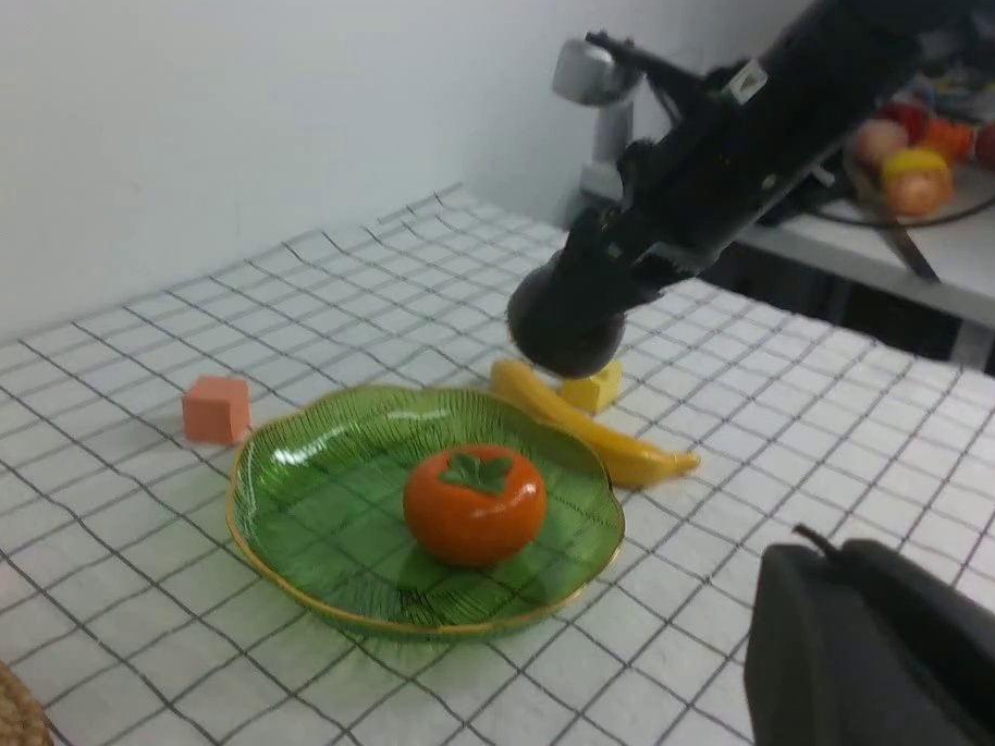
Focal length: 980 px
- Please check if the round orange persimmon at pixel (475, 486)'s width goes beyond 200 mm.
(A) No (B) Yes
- (A) No
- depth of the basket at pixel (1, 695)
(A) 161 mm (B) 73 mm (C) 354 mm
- (C) 354 mm
